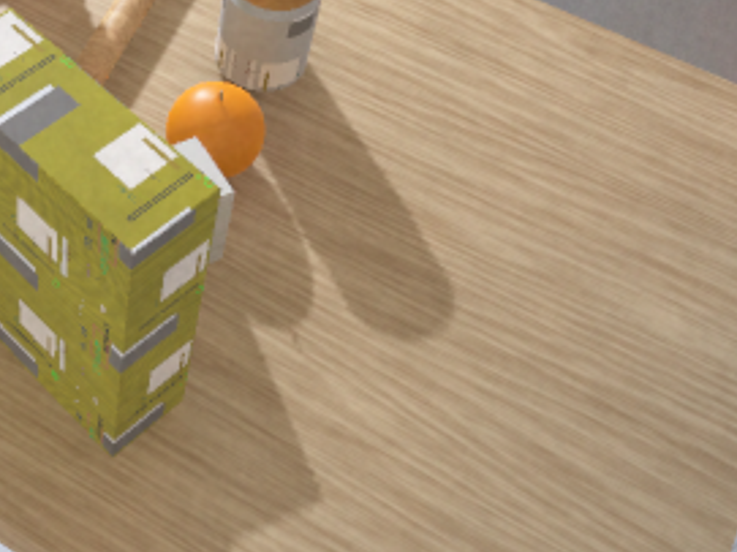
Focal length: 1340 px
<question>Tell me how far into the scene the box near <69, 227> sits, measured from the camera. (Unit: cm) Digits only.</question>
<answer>62.8</answer>
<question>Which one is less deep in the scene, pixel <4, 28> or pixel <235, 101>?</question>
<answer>pixel <4, 28></answer>
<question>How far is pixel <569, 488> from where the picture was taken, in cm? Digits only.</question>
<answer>82.4</answer>
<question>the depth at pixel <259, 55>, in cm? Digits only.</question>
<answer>90.6</answer>
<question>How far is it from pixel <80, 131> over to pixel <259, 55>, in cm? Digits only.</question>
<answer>29.5</answer>
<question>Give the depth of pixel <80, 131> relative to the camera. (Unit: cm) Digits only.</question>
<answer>62.9</answer>
